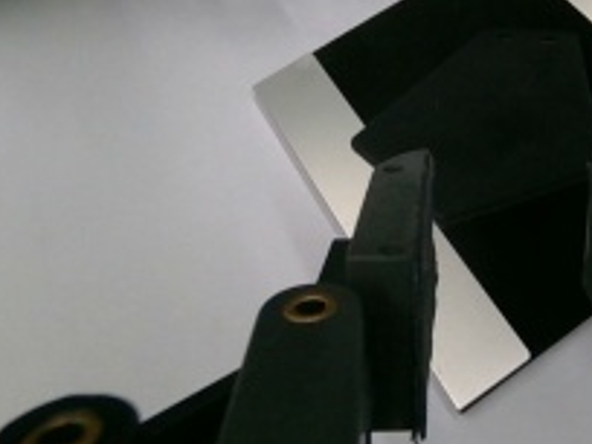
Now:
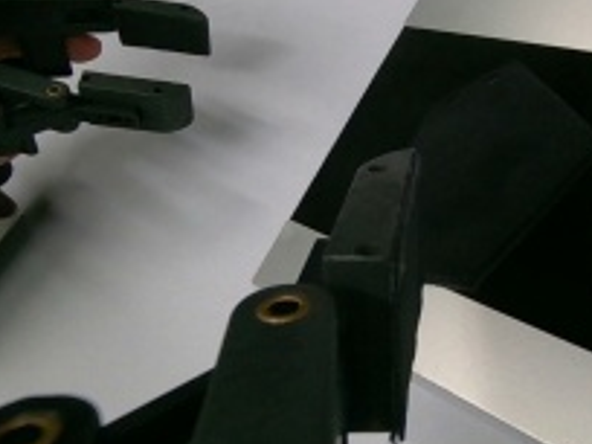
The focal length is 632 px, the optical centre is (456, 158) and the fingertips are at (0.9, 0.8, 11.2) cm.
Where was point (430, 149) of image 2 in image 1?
[461, 77]
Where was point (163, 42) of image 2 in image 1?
out of view
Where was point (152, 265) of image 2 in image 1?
[172, 19]
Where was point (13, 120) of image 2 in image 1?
out of view
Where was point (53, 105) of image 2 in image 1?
out of view
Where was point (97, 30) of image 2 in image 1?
out of view
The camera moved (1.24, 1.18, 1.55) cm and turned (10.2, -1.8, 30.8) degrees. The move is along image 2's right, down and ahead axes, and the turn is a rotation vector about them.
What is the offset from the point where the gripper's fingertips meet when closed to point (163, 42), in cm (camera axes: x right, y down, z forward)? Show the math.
Match in image 1: out of view, so can't triangulate
Depth by eye: about 29.2 cm
Right of the camera = (x - centre x) * depth / focal length = (163 - 456) * 29.2 / 632 = -13.5 cm
Down from the camera = (y - centre y) * depth / focal length = (42 - 158) * 29.2 / 632 = -5.4 cm
From the fingertips = (right, down, depth) - fingertips = (-13.5, -5.4, 29.2) - (0.9, 0.8, 11.2) = (-14.4, -6.2, 18.0) cm
Between the fingers? no
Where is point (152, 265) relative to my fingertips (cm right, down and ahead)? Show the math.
Match in image 1: (172, 19)
Lens distortion: small
Without the rotation = (172, 19) rotated by (-10.2, 1.8, -30.8) degrees = (194, 285)
Parallax in x = 194 - 152 = 42 px
Pixels from centre = 194 - 456 = -262 px
Depth = (focal length * move right - pixels from centre * move ahead) / parallax = (632 * 1.24 - (-262) * 1.55) / 42 = (783.68 - (-406.1)) / 42 = 1189.78 / 42 = 28.3 cm
Right of the camera = (x - centre x) * depth / focal length = (152 - 456) * 28.3 / 632 = -13.6 cm
Down from the camera = (y - centre y) * depth / focal length = (265 - 158) * 28.3 / 632 = 4.8 cm
From the fingertips = (right, down, depth) - fingertips = (-13.6, 4.8, 28.3) - (0.9, 0.8, 11.2) = (-14.5, 4.0, 17.1) cm
Between the fingers? no
